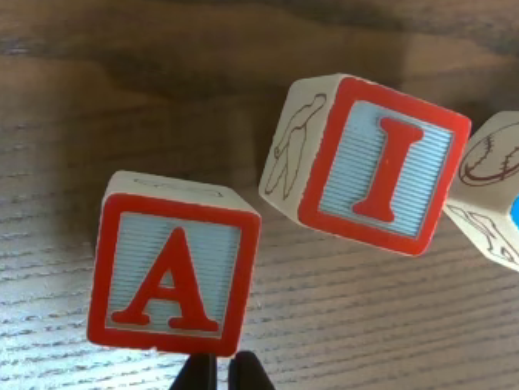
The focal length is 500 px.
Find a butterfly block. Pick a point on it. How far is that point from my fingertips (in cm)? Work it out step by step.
Where the fingertips would meet: pixel (215, 376), depth ≈ 9.5 cm
Butterfly block: pixel (179, 227), depth ≈ 9.2 cm
Forward = object depth - fingertip depth = 9.2 - 9.5 = -0.3 cm
Right of the fingertips ≈ -0.6 cm
Down from the fingertips ≈ -2.9 cm
Total distance = √(forward² + right² + down²) = √((-0.3)² + (-0.6)² + (-2.9)²) = 3.0 cm
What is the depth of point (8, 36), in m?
0.109
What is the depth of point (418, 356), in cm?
14.1
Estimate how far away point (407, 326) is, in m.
0.138
